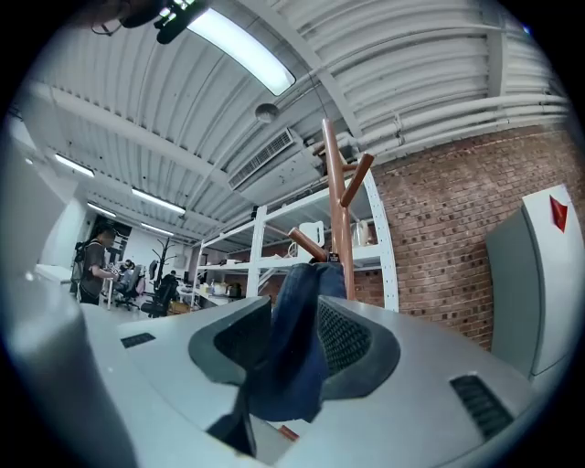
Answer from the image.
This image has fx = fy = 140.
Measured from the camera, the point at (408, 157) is 44 inches away.
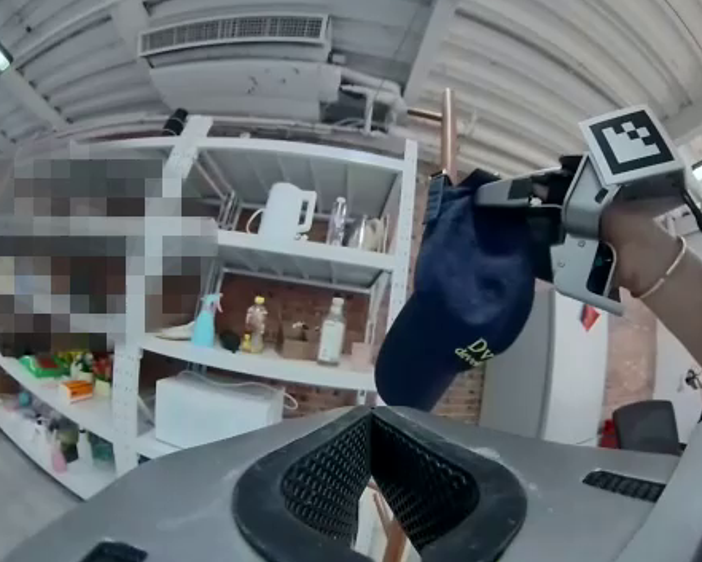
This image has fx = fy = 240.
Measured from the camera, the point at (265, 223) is 34 inches away.
